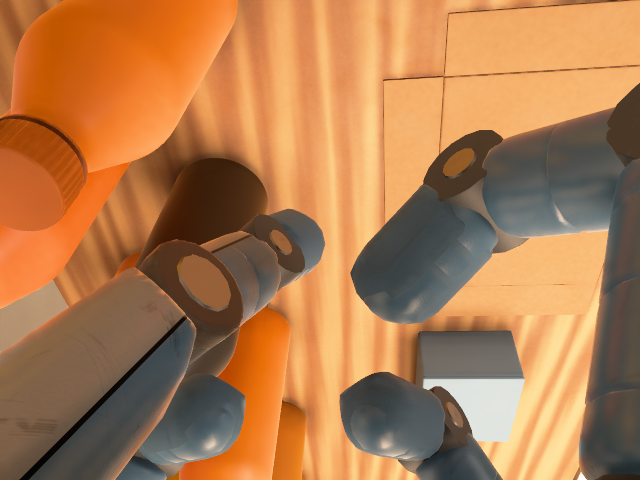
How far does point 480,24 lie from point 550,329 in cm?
34.5

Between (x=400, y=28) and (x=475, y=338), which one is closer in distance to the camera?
(x=400, y=28)

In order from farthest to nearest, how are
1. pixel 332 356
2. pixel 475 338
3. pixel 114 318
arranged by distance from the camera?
pixel 332 356 → pixel 475 338 → pixel 114 318

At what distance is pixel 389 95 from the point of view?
39.9 cm

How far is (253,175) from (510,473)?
2.005 ft

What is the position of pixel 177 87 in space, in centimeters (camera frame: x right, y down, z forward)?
(-6.6, -7.0, 24.1)

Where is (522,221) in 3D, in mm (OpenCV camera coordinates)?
(39, -4, 100)

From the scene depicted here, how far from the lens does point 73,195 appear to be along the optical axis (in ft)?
0.622

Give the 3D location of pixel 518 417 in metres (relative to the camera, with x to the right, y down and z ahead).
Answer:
(0.255, 0.228, 0.673)

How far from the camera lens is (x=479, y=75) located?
1.263 feet

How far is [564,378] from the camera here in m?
0.615

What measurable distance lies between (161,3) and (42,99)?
0.286 feet

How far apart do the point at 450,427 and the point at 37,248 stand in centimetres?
22.2

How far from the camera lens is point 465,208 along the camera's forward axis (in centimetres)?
10.7

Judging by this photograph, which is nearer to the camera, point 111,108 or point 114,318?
point 114,318

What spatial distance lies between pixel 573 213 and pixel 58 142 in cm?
16.7

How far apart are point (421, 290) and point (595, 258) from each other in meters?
0.449

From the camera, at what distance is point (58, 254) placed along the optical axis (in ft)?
0.923

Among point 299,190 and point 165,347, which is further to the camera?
point 299,190

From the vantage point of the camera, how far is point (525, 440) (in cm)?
70.7

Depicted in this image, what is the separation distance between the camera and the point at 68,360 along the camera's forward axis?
0.224 feet

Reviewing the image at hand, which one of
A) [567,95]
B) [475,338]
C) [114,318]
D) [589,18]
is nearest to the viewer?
[114,318]

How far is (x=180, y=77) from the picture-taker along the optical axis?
24.5 cm
